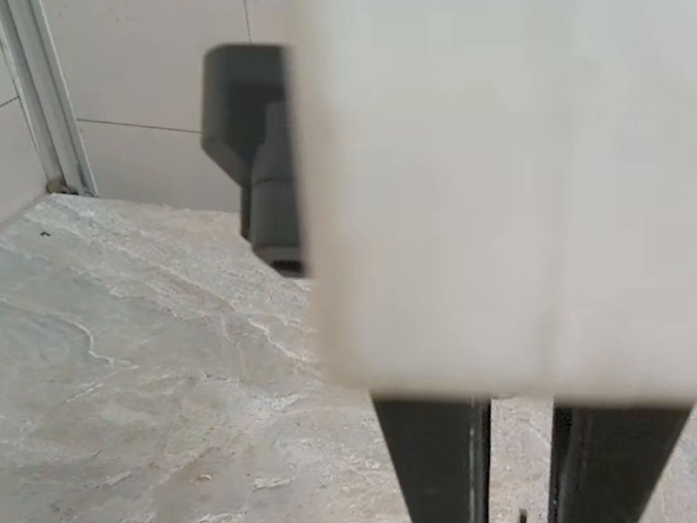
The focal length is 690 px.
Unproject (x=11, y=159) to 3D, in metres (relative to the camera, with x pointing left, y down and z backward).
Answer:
(0.321, -0.080, -0.809)

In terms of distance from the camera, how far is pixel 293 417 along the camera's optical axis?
19.17 inches

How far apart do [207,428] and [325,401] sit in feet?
0.261

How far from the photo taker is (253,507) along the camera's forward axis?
0.419 meters

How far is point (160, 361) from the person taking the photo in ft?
1.814

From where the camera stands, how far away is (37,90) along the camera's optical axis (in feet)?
2.687

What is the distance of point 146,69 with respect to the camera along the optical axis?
805mm

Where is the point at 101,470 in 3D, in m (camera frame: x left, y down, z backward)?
(0.151, 0.125, -0.455)

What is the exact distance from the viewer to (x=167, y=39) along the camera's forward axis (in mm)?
784

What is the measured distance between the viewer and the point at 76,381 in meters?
0.539

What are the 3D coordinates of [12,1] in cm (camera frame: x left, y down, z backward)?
(29.5, -20.8, -78.6)

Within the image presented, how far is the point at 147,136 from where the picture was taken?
837 millimetres

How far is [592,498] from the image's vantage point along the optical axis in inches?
3.73
